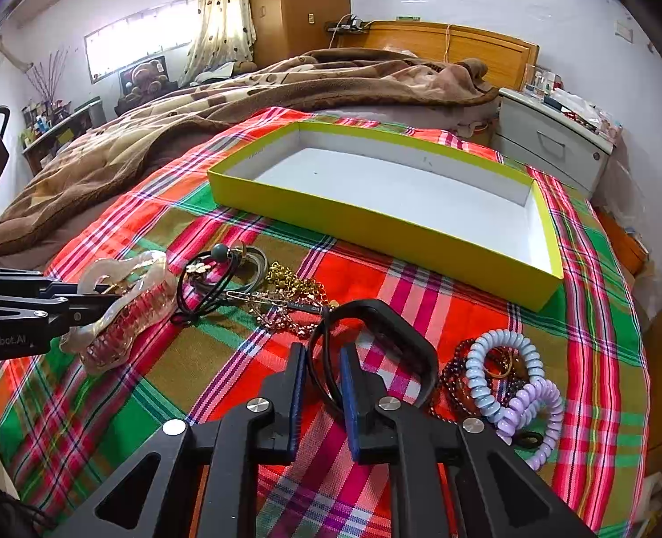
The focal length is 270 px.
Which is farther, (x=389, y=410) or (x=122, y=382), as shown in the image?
(x=122, y=382)

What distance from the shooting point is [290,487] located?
87 mm

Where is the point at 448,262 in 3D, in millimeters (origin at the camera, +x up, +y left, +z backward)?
(5, -72, -157)

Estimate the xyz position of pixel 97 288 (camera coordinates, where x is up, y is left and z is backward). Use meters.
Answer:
(-0.010, 0.147, -0.126)

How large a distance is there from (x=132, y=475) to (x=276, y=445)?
41 mm

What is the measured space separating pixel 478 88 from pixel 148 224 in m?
0.988

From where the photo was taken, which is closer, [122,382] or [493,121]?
[122,382]

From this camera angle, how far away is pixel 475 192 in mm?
241

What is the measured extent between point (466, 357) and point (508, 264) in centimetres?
5.9

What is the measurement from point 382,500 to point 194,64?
2664 mm

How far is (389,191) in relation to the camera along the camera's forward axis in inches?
9.19

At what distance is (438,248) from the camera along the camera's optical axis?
0.153 meters

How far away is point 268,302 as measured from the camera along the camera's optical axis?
155 mm

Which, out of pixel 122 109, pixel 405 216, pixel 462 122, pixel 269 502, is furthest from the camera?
pixel 122 109

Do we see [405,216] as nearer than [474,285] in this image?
No

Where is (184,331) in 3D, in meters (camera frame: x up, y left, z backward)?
(-0.036, 0.086, -0.142)

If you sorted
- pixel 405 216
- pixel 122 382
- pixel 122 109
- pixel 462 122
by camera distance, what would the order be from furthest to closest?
pixel 122 109, pixel 462 122, pixel 405 216, pixel 122 382

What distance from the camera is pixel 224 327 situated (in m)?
0.144

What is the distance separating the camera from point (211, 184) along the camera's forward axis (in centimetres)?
21.4

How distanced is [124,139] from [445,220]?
2.754ft

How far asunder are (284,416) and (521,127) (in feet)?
3.118

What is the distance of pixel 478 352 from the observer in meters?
0.115

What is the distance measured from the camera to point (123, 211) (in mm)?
237
